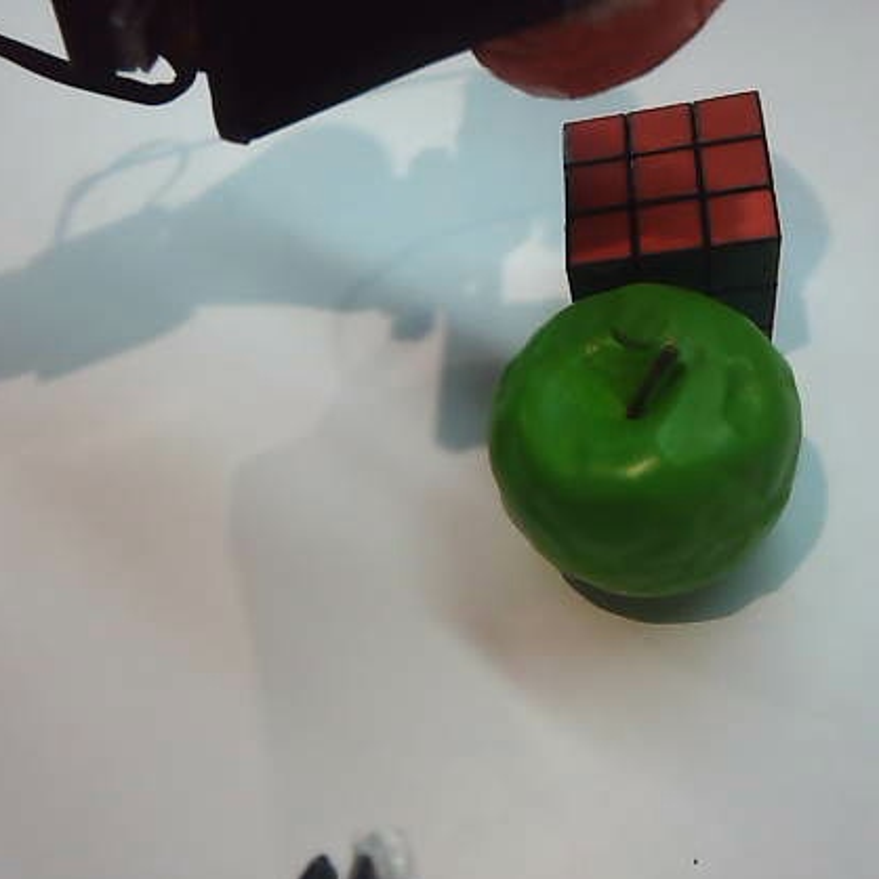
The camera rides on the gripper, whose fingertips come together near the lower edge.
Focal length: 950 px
**Question:** What is the separation between the fingertips and the apple at 646,430? Give it in cm. No need to be exact. Use a full sentence.
**Answer:** Right now, the apple at 646,430 is 15 centimeters from the gripper tips.

